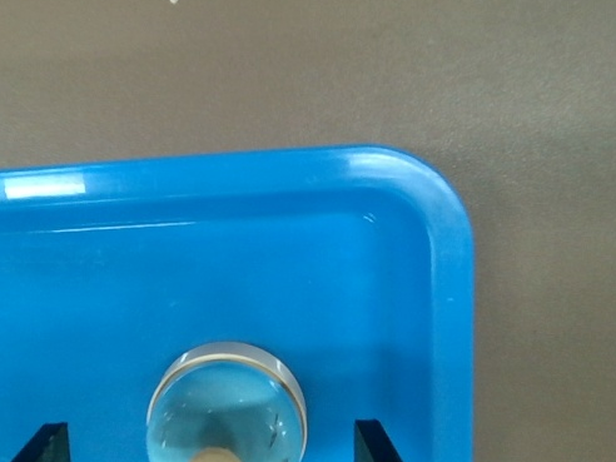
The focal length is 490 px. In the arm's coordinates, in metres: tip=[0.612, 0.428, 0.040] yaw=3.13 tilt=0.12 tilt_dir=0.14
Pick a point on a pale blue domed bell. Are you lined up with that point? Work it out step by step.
Pale blue domed bell: pixel (228, 442)
Where the gripper would land: (213, 423)
Offset right in the picture ≈ 0.005 m
Offset up in the picture ≈ -0.005 m
Picture right, in the arm's axes = (cos(yaw), sin(yaw)) = (cos(3.13), sin(3.13)) = (-1.000, 0.012)
Picture up, in the arm's axes = (-sin(yaw), cos(yaw)) = (-0.012, -1.000)
Move = offset right × picture right + offset up × picture up = 0.005 × (-1.000, 0.012) + (-0.005) × (-0.012, -1.000) = (-0.005, 0.005) m
Target = tip + move = (0.612, 0.428) + (-0.005, 0.005) = (0.607, 0.433) m
Distance to move = √((-0.005)² + 0.005²) = 0.007 m
Lined up (within 0.02 m)? 0.007 < 0.02, so yes
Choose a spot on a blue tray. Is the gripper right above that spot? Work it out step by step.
Blue tray: pixel (90, 314)
Where the gripper would land: (213, 423)
Offset right in the picture ≈ -0.057 m
Offset up in the picture ≈ 0.029 m
Picture right, in the arm's axes = (cos(yaw), sin(yaw)) = (cos(3.13), sin(3.13)) = (-1.000, 0.012)
Picture up, in the arm's axes = (-sin(yaw), cos(yaw)) = (-0.012, -1.000)
Move = offset right × picture right + offset up × picture up = -0.057 × (-1.000, 0.012) + 0.029 × (-0.012, -1.000) = (0.057, -0.030) m
Target = tip + move = (0.612, 0.428) + (0.057, -0.030) = (0.669, 0.398) m
Distance to move = √(0.057² + (-0.030)²) = 0.064 m
Lined up (within 0.02 m)? 0.064 ≥ 0.02, so no
